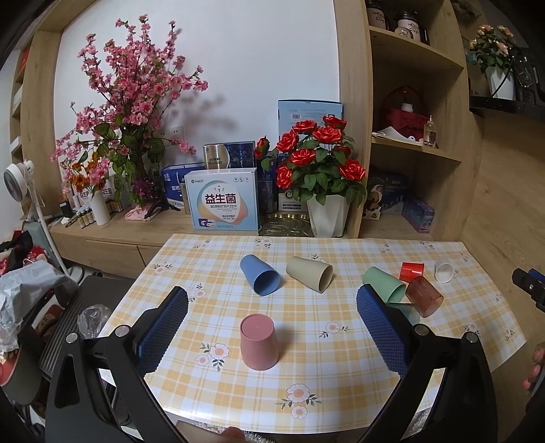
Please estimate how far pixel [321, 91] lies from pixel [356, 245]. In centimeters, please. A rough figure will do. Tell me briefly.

Measured point to point, pixel [321, 91] and pixel [356, 245] are 68 centimeters apart.

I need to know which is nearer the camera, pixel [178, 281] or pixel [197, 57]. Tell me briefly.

Weighing pixel [178, 281] against pixel [197, 57] for camera distance, the nearer is pixel [178, 281].

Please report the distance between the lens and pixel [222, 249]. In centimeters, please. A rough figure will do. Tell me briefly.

In this image, the depth of pixel [222, 249] is roughly 66 centimeters.

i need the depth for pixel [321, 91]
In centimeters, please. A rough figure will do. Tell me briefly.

The camera sees pixel [321, 91] at a depth of 78 centimeters.

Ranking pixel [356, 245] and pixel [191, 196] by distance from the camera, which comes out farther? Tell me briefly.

Of the two, pixel [356, 245] and pixel [191, 196], the farther is pixel [191, 196].

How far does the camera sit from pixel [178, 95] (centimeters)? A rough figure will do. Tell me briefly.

Relative to the camera, pixel [178, 95] sits at a depth of 71 centimeters.

